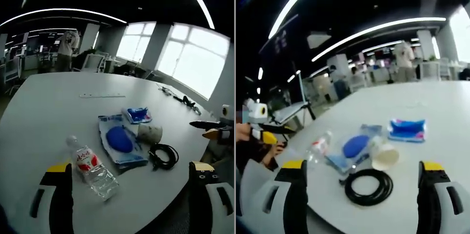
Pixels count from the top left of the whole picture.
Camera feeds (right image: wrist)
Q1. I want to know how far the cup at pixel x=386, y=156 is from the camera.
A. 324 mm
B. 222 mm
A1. B.

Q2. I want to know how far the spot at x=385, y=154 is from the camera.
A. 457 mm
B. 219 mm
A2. B.

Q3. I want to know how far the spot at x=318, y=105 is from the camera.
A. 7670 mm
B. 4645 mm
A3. B.

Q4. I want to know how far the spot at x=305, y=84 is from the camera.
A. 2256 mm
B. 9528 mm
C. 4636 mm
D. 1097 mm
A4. C.

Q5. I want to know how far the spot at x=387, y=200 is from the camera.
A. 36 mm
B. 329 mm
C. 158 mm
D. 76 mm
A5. C.

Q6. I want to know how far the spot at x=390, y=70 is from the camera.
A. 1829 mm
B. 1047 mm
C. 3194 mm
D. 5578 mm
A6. C.

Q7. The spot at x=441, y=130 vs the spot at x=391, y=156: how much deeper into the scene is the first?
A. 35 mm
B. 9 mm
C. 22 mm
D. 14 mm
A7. A.

